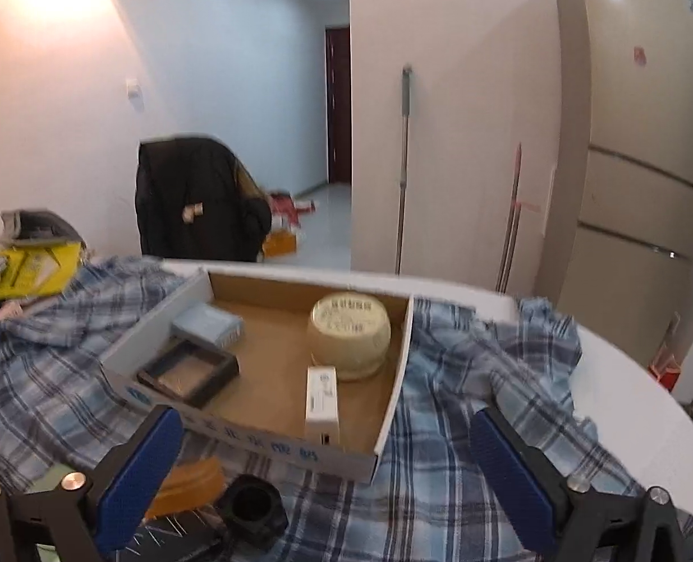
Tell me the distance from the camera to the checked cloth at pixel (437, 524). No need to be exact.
0.17m

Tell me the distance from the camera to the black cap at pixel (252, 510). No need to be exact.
0.15m

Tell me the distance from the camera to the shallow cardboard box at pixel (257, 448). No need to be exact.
0.21m

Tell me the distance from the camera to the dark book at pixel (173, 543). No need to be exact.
0.13m

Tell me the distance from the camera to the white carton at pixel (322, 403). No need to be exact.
0.21m

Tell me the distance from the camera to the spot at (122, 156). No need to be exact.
1.62m

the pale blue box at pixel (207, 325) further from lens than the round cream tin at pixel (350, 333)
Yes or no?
Yes

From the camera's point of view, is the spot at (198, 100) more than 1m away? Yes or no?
Yes

